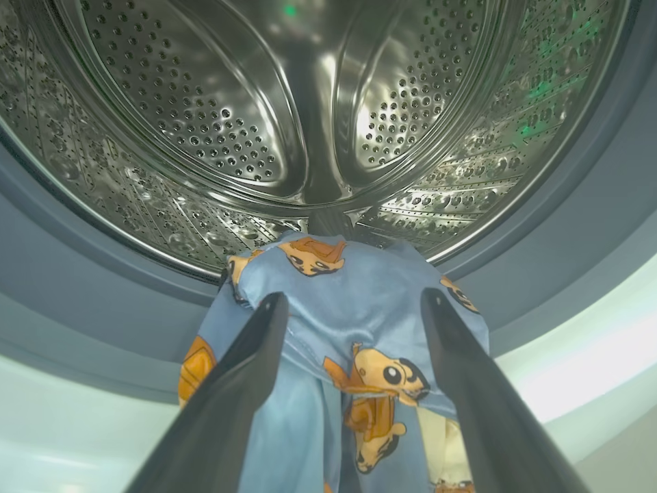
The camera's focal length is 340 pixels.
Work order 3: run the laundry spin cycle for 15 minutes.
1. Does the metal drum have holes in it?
Yes, the metal drum has many small holes.
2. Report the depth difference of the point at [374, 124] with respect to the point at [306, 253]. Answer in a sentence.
The point at [374, 124] sits 24.1cm further back.
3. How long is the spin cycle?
15 minutes
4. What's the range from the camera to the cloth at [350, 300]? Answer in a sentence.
The depth is 16.0cm.
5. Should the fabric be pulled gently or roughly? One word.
Gently
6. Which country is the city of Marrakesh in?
Marrakesh is in Morocco.
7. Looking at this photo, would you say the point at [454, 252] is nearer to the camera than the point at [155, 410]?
no
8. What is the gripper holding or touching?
Blue fabric with cartoon animals
